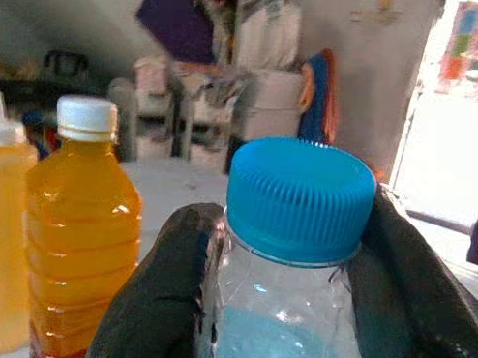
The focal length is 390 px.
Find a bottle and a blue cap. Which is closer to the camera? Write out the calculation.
Bottle: pixel (83, 203), depth ~ 19.5 cm
Blue cap: pixel (301, 196), depth ~ 6.9 cm
Compare the depths: 6.9 < 19.5
Closer: blue cap
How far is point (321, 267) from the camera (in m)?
0.075
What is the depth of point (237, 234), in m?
0.078
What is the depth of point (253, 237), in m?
0.075
